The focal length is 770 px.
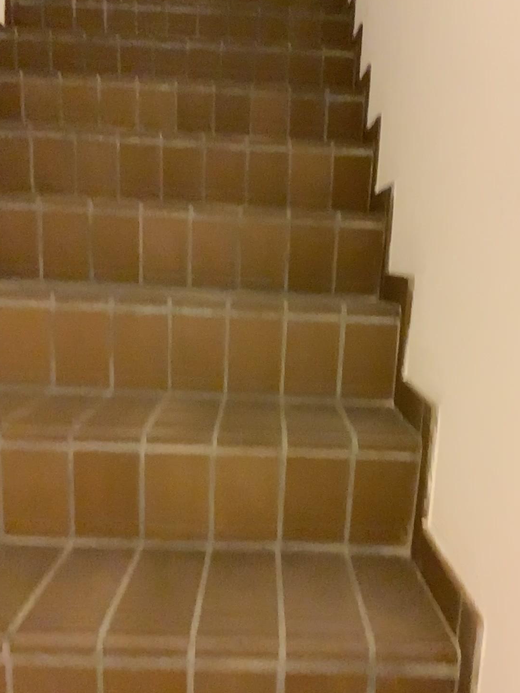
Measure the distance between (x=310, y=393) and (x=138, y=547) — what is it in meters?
0.43

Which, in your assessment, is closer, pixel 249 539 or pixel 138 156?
pixel 249 539

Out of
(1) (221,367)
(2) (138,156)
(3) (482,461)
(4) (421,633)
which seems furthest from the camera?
(2) (138,156)

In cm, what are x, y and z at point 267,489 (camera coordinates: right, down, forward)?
(1, 22, 116)

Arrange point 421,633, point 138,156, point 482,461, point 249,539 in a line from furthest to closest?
point 138,156 → point 249,539 → point 421,633 → point 482,461

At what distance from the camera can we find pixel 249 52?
7.86 feet

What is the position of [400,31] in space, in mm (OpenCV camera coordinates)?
(300, -674, 1631)

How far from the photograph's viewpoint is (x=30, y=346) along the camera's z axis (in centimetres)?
142

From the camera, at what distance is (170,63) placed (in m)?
2.31

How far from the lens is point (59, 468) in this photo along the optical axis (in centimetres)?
116

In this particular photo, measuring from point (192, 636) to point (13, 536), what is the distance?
0.36m

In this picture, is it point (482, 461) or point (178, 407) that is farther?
point (178, 407)

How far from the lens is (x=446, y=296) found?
3.59 feet

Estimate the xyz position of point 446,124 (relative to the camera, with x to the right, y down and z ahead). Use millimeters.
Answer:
(287, -341, 1167)

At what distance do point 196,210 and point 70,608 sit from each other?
988 millimetres

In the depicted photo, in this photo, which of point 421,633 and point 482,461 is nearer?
point 482,461

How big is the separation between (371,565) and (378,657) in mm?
186

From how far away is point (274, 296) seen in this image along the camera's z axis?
1.53 m

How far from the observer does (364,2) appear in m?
2.31

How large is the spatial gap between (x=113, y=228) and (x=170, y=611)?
94cm

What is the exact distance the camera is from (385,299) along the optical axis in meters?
1.43

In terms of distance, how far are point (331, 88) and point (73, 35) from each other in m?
0.86

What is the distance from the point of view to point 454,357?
1033 millimetres
